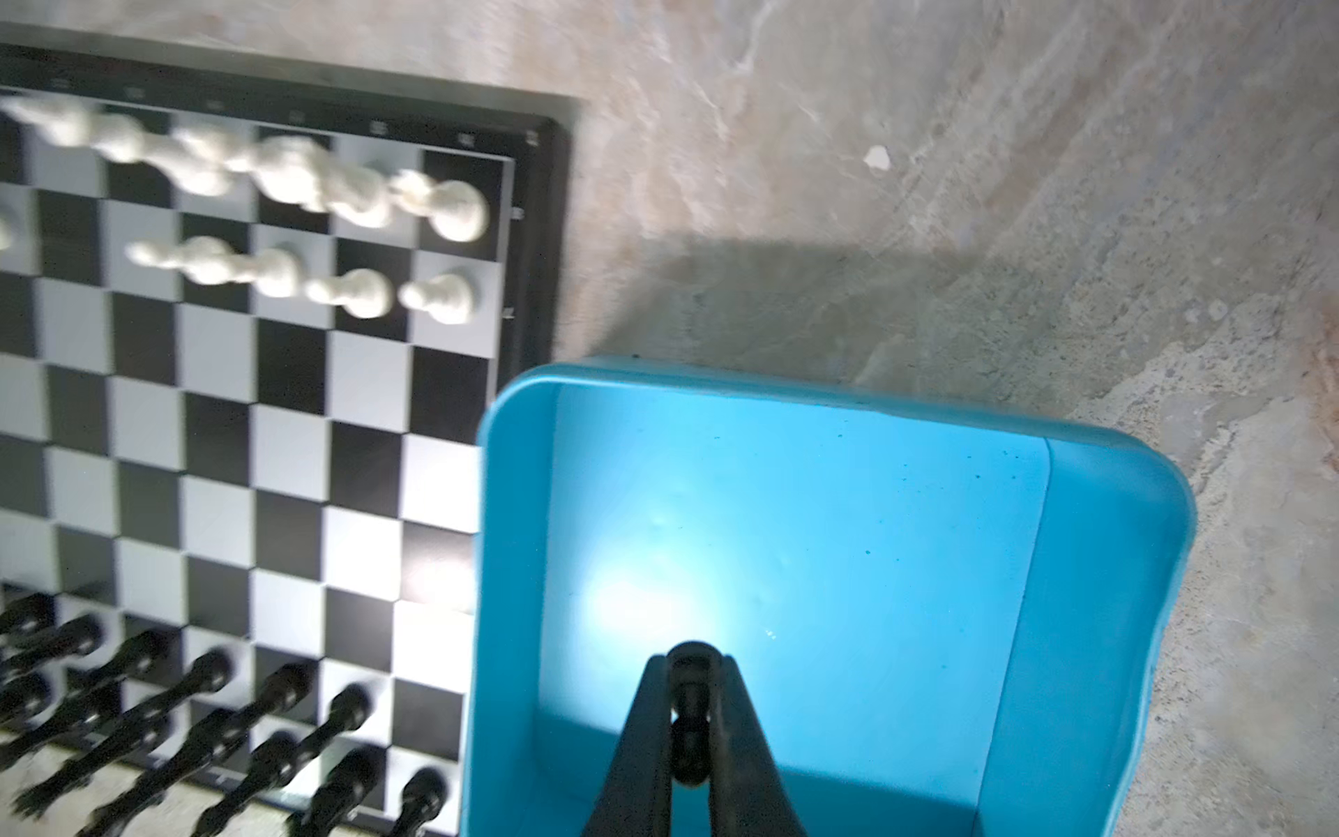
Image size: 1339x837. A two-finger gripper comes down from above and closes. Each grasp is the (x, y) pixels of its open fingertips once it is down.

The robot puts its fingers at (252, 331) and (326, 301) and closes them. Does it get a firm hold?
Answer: No

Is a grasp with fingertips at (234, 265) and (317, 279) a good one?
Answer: Yes

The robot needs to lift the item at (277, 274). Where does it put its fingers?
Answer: [[276, 321], [278, 224]]

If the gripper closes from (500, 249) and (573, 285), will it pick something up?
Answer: No

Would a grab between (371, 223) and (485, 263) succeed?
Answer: No

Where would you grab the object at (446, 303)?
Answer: [[400, 284], [497, 312]]

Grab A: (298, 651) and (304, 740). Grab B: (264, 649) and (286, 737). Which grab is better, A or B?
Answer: B

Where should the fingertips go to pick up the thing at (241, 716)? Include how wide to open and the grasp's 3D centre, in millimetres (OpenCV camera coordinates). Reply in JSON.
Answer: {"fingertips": [[248, 689], [312, 698]], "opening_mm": 29, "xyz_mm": [-168, 108, 192]}

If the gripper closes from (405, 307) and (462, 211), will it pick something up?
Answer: No

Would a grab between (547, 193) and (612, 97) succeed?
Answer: No

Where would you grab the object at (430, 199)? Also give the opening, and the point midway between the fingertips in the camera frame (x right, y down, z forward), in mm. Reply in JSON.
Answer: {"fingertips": [[430, 257], [479, 159]], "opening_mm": 34, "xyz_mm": [-78, -63, 156]}

